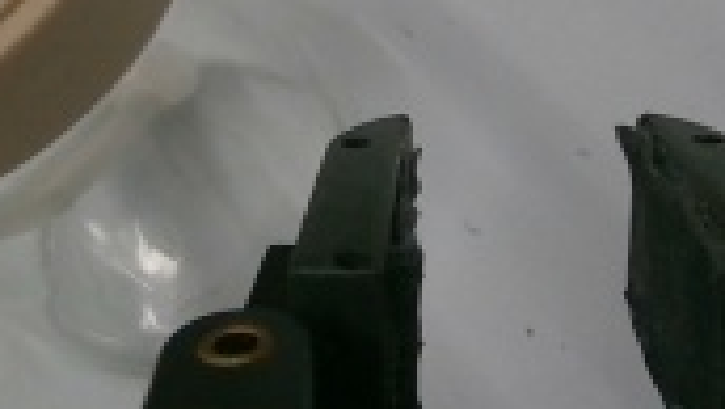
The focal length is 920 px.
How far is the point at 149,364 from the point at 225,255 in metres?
0.027

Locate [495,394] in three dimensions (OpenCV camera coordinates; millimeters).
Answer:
(25, 34, 169)

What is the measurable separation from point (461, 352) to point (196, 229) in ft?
0.219

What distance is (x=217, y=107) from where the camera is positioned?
0.219 m

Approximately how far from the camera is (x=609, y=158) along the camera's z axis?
181 mm

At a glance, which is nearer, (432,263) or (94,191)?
(432,263)

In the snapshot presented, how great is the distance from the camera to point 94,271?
209mm

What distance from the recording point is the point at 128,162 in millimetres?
219

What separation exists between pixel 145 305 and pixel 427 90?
2.98 inches

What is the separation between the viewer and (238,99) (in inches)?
8.58

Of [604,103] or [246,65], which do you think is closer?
[604,103]

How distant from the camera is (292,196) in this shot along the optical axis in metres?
0.201

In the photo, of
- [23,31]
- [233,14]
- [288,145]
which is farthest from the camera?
[233,14]

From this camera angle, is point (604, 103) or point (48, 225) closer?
point (604, 103)

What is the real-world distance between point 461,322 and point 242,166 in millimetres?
64

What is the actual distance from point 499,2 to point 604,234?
6.3 cm

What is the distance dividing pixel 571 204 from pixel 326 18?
0.078m

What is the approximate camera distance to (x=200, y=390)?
6.7 cm

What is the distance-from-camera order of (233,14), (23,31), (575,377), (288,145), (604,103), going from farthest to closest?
(233,14) → (288,145) → (604,103) → (575,377) → (23,31)

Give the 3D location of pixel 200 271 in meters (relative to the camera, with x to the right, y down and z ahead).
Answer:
(-0.034, 0.014, 0.200)

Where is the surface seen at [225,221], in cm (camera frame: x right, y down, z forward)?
(-2.9, 0.3, 20.4)

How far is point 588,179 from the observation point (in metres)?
0.181

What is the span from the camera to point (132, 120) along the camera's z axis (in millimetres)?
225
